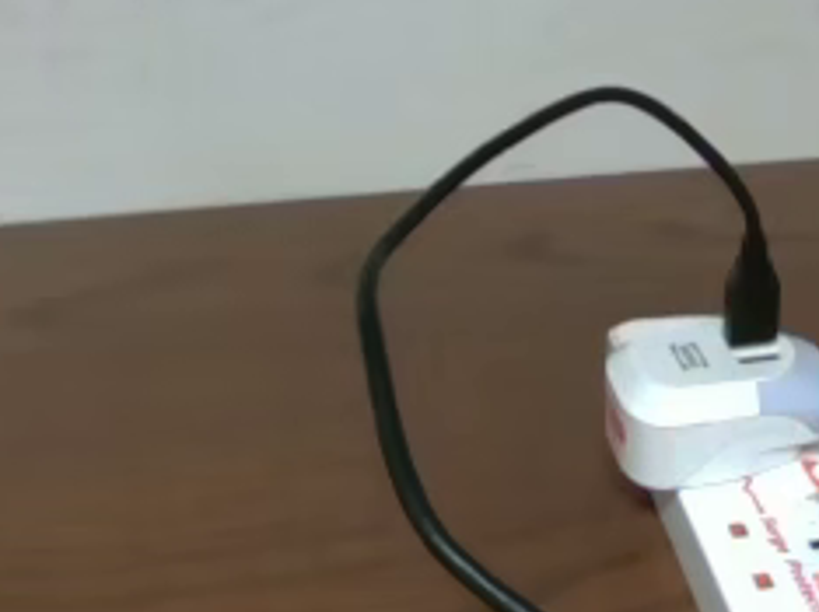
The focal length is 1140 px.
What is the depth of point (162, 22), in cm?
55.1
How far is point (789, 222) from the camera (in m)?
0.575
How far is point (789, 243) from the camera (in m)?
0.555
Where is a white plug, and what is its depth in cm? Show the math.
Pixel: (722, 403)
Endpoints: (719, 319), (719, 480)
Size in pixels = 480 - 319 = 161 px
Actual size ≈ 5.1 cm
Depth = focal length × actual size / size in pixels = 1140 × 5.1 / 161 = 36.1 cm
